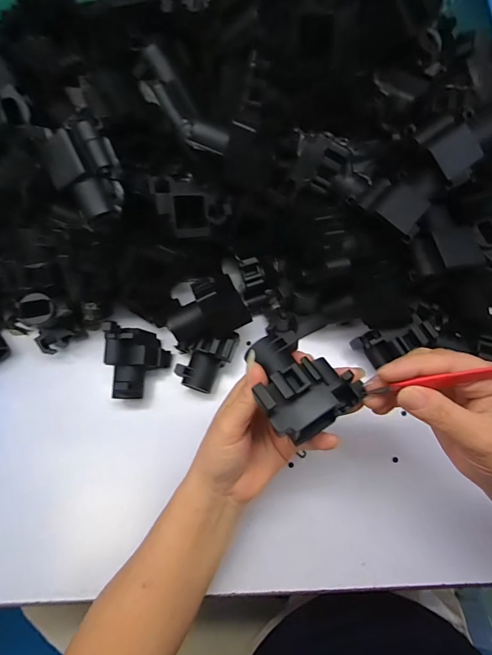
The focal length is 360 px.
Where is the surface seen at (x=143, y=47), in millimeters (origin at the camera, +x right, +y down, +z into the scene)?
(-91, -248, 320)

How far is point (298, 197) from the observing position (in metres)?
0.33

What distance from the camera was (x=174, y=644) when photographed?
0.28 metres

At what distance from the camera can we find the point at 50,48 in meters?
0.33

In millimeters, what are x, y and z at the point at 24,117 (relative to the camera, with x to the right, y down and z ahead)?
(-210, -199, 342)

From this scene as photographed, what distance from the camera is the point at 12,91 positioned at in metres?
0.34

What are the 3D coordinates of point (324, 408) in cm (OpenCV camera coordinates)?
(4.9, 5.1, 22.6)

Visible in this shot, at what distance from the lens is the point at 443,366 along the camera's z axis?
0.21 metres

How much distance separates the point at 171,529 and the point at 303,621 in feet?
0.96

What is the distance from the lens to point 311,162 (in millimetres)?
311

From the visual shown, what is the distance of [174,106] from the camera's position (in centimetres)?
31.7

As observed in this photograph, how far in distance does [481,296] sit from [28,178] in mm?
412

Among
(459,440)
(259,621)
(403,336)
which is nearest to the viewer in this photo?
(459,440)

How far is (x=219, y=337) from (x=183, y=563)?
0.18m

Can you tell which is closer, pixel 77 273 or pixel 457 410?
pixel 457 410

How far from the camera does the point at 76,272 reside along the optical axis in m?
0.32

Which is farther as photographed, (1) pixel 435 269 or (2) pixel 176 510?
(1) pixel 435 269

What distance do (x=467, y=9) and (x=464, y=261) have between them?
0.62 m

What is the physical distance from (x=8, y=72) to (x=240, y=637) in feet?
2.23

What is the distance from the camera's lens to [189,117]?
0.32 meters

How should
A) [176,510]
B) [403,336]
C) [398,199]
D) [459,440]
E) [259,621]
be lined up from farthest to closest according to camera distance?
[259,621] → [403,336] → [398,199] → [176,510] → [459,440]

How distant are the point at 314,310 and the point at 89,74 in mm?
302

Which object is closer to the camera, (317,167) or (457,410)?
(457,410)
